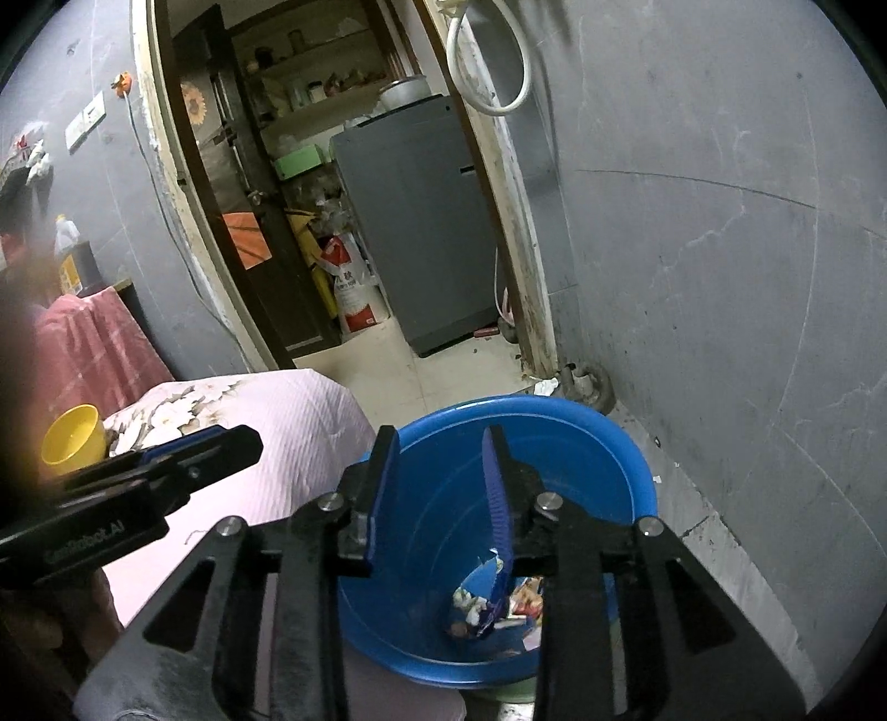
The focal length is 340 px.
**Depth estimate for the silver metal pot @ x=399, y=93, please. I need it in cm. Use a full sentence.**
Along the camera's viewing axis, the silver metal pot @ x=399, y=93 is 95.2 cm out.

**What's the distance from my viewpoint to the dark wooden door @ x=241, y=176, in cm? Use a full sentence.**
From the viewpoint of this photo, the dark wooden door @ x=241, y=176 is 120.6 cm away.

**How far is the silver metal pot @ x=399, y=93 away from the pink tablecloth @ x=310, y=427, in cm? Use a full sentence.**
The vector from the silver metal pot @ x=399, y=93 to the pink tablecloth @ x=310, y=427 has a length of 118.4 cm.

